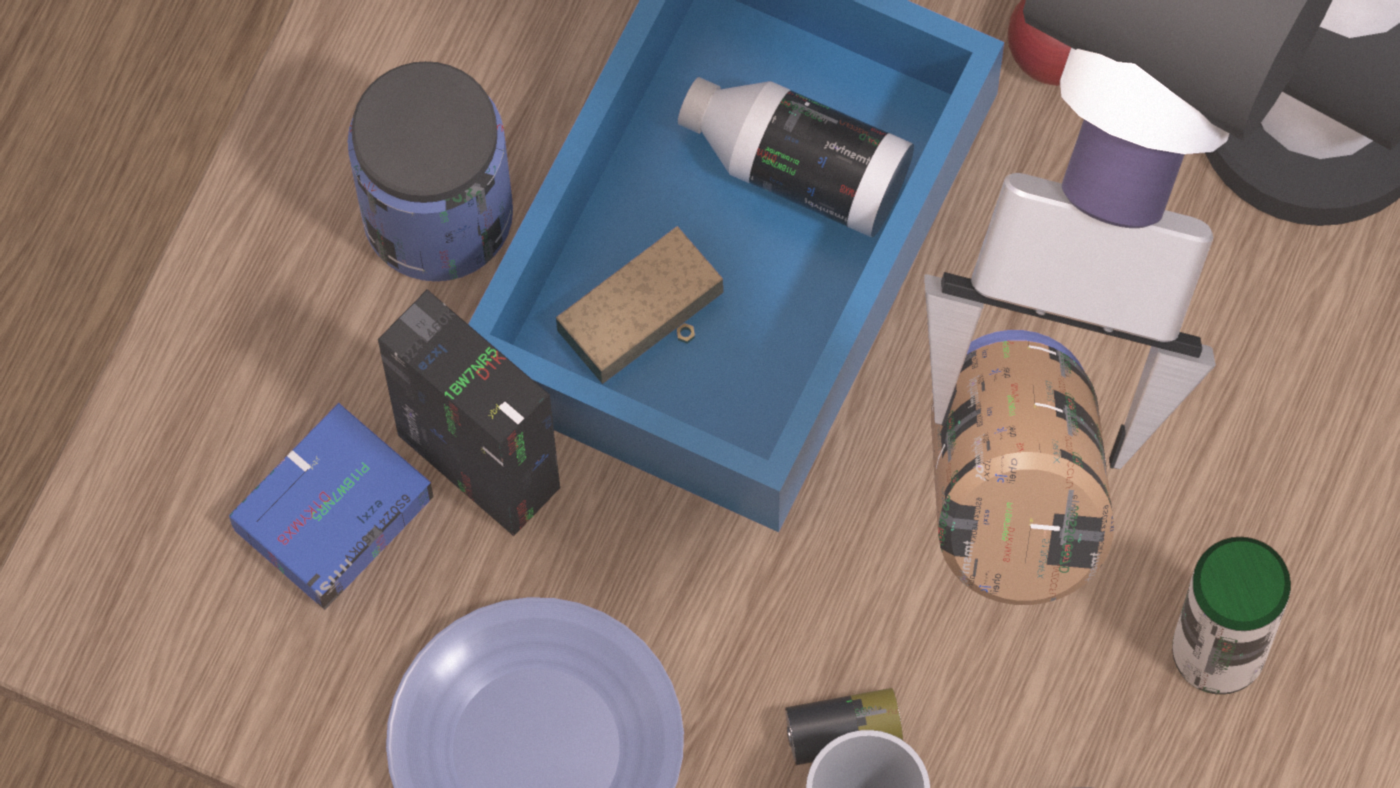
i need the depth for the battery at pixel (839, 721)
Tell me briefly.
2.61 m, roughly.
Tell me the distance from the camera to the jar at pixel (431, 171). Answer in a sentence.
It's roughly 2.62 m from the lens.
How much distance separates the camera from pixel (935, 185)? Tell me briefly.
Close to 2.68 m.
